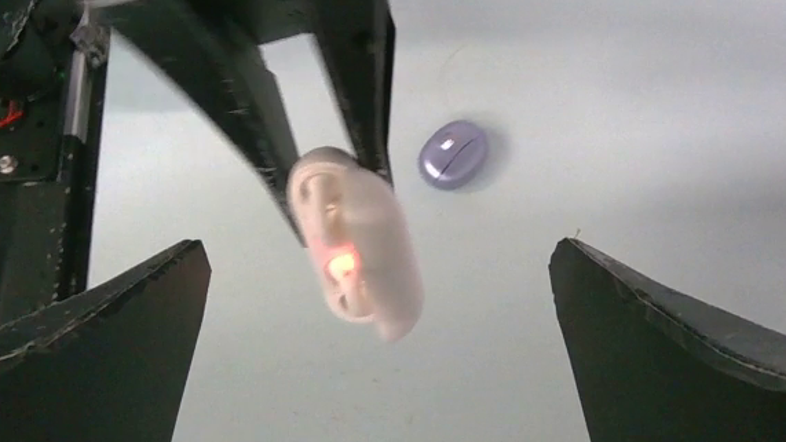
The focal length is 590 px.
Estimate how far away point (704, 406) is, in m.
0.081
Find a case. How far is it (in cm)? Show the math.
Location: (359, 251)
Endpoints: (322, 148), (396, 339)
Apparent size = √((396 - 322)² + (339 - 148)²) = 205 px
Actual size ≈ 6.7 cm
Distance = focal length × actual size / apparent size = 590 × 6.7 / 205 = 19.3 cm
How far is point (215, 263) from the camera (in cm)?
47.1
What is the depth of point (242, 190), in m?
0.495
